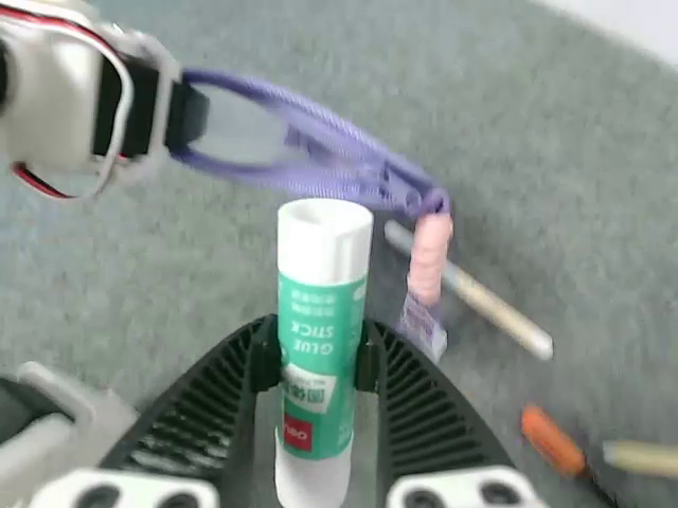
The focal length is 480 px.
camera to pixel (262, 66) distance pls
45.0 centimeters
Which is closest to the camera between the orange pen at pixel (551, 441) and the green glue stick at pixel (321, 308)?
the green glue stick
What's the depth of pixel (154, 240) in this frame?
38.1 centimeters
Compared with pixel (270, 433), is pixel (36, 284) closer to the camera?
no
